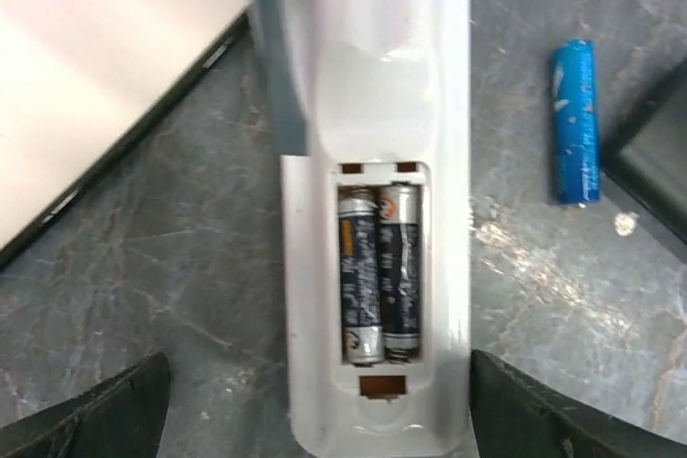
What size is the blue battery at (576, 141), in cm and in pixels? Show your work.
True span ≈ 4.3 cm
Edge pixels: (572, 39), (580, 204)
Apparent span = √((580 - 572)² + (204 - 39)²) = 165 px
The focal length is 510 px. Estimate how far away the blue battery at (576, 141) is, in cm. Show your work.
Distance from the camera = focal length × true span / apparent span = 510 × 4.3 / 165 = 13.3 cm
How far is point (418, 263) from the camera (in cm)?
12.9
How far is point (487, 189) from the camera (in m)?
0.146
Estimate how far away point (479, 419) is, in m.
0.138
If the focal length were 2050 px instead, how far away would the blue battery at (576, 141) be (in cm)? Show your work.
Distance from the camera = focal length × true span / apparent span = 2050 × 4.3 / 165 = 53.4 cm
